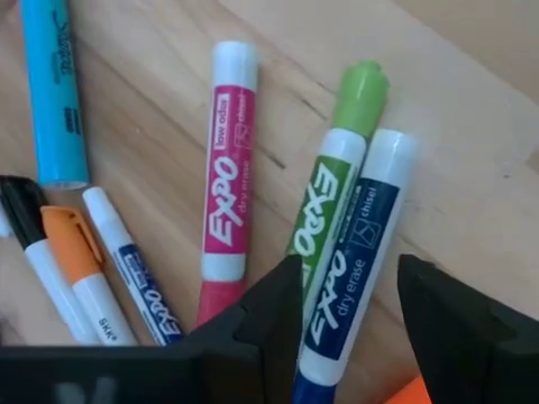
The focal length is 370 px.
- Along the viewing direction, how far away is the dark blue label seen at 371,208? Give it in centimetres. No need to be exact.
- Estimated at 13 cm.
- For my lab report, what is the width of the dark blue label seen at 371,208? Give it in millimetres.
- Roughly 14 mm.
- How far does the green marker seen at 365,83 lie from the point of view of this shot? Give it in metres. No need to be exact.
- Roughly 0.13 m.
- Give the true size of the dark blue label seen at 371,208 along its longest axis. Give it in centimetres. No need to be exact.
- Maybe 6 cm.
